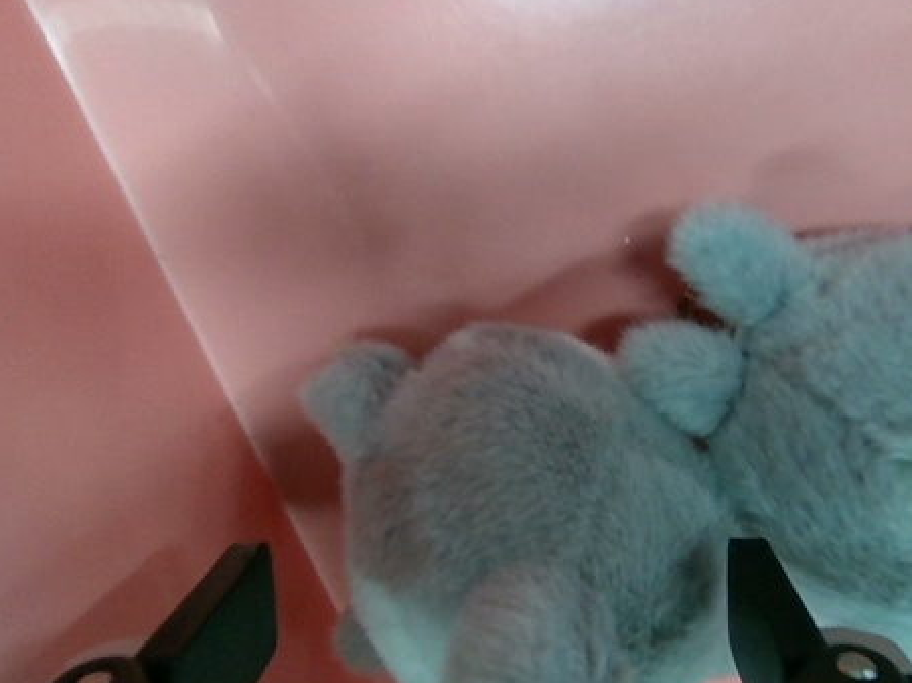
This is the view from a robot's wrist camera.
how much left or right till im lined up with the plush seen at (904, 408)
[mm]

right by 71

